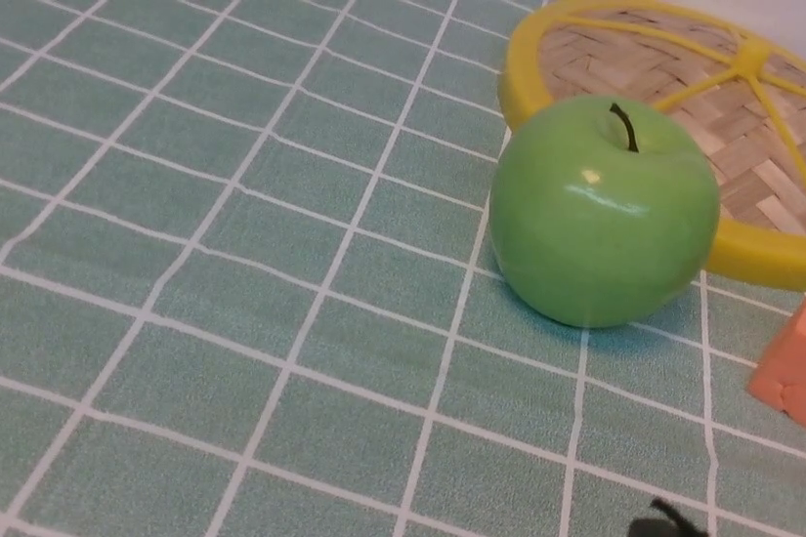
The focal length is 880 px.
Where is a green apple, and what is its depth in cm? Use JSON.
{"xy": [606, 196], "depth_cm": 28.3}
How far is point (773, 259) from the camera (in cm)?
36.9
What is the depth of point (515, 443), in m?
0.283
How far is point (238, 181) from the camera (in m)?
0.337
